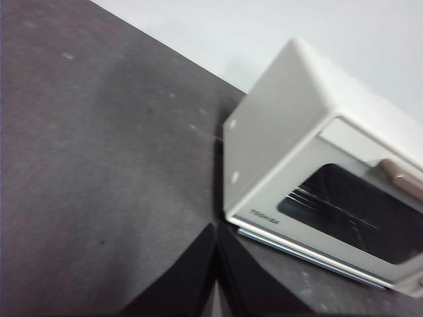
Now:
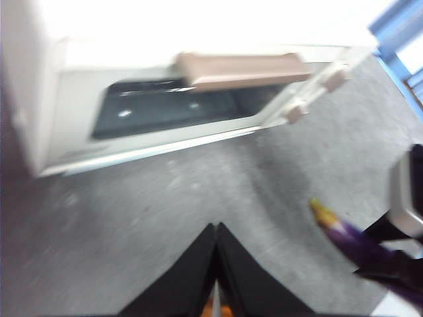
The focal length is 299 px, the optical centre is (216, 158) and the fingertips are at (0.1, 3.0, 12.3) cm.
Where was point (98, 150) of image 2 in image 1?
[271, 222]
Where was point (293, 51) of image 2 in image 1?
out of view
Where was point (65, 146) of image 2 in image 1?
[259, 204]
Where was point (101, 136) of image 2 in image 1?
[282, 209]
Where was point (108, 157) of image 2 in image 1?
[270, 234]
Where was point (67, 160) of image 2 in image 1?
[247, 219]
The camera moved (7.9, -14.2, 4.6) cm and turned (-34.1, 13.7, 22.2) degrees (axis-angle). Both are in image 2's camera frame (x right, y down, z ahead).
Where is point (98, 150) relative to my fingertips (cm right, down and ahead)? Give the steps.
In image 1: (271, 222)
Lens distortion: small
Corrected for the turn = (271, 222) rotated by (34.1, -13.7, -22.2) degrees = (184, 28)
Parallax in y = 28 - 150 = -122 px
Pixels from centre = 28 - 158 = -130 px
Depth = (focal length · move down - pixels from centre · move ahead) / parallax = (299 · (-14.2) - (-130) · 4.6) / (-122) = (-4245.8 - (-598)) / (-122) = -3647.8 / (-122) = 29.9 cm
Right of the camera = (x - centre x) · depth / focal length = (98 - 216) · 29.9 / 299 = -11.8 cm
Down from the camera = (y - centre y) · depth / focal length = (150 - 158) · 29.9 / 299 = -0.8 cm
Offset = (right, down, depth) - fingertips = (-11.8, -0.8, 29.9) - (0.1, 3.0, 12.3) = (-11.9, -3.8, 17.6) cm
If I closed now, would that point be between the fingertips? no
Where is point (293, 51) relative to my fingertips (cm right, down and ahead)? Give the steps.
In image 1: out of view, so can't triangulate
Estimated depth ≈ 28.0 cm
Right of the camera = (x - centre x) · depth / focal length = (293 - 216) · 28.0 / 299 = 7.2 cm
Down from the camera = (y - centre y) · depth / focal length = (51 - 158) · 28.0 / 299 = -10.0 cm
Offset = (right, down, depth) - fingertips = (7.2, -10.0, 28.0) - (0.1, 3.0, 12.3) = (7.1, -13.0, 15.7) cm
If I closed now, would that point be between the fingertips? no
